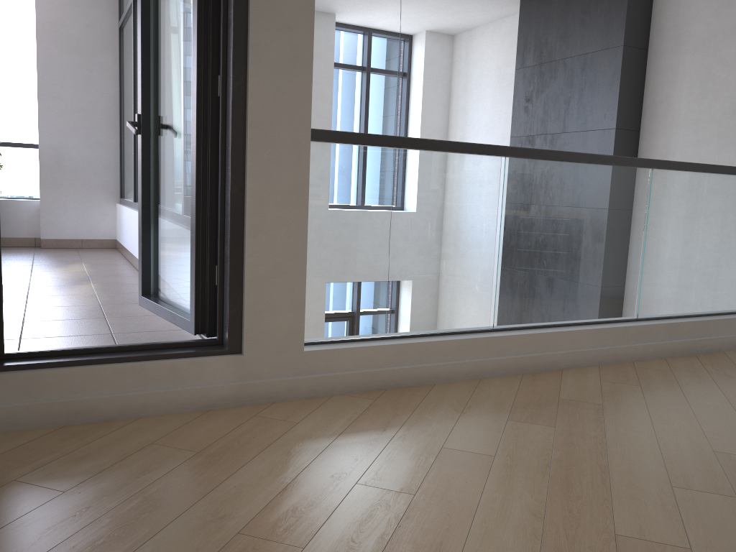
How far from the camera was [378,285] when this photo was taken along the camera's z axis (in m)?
2.83

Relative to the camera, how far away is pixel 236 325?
2.50 m

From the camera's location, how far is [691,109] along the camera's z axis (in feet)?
18.0

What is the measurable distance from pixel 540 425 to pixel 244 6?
1.92 m

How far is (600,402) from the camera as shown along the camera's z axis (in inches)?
108

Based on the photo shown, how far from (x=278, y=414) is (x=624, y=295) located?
6.96 feet

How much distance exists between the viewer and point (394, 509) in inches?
68.7

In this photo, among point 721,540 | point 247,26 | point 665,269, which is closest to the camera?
point 721,540

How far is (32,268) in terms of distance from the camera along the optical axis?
5282 mm

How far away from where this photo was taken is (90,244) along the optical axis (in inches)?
275

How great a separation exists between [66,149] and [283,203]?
5250 millimetres

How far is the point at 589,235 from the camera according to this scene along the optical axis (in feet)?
11.0

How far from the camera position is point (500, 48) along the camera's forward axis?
777 centimetres

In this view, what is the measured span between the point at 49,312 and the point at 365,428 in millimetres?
2233

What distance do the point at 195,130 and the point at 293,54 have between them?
485mm

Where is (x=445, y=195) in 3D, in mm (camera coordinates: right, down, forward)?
(354, -370, 2918)

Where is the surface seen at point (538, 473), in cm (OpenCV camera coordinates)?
(54, 62, 202)

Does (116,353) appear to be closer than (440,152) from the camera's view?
Yes

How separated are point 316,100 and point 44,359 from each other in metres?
6.20

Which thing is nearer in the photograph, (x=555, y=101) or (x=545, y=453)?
(x=545, y=453)

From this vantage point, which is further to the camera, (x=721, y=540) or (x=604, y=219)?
(x=604, y=219)

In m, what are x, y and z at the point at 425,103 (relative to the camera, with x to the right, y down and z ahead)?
(0.77, -2.33, 8.59)

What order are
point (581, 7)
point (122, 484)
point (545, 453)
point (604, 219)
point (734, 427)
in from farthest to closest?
point (581, 7) > point (604, 219) > point (734, 427) > point (545, 453) > point (122, 484)
